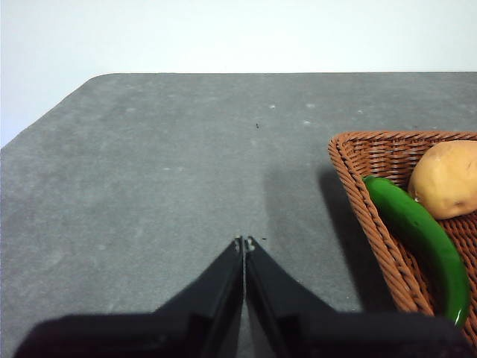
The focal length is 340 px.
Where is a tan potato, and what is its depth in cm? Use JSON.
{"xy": [443, 183], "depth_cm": 27.9}
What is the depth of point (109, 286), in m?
0.261
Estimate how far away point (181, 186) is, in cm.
37.4
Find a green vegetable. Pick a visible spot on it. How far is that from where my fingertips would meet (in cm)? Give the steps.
Where the fingertips would meet: pixel (243, 247), depth ≈ 13.3 cm
Green vegetable: pixel (408, 219), depth ≈ 26.8 cm
Forward = object depth - fingertip depth = 26.8 - 13.3 = 13.5 cm
Right of the fingertips ≈ 12.9 cm
Down from the fingertips ≈ 0.5 cm
Straight-line distance = sqrt(forward^2 + right^2 + down^2) = sqrt(13.5^2 + 12.9^2 + 0.5^2) = 18.7 cm
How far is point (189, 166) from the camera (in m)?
0.408
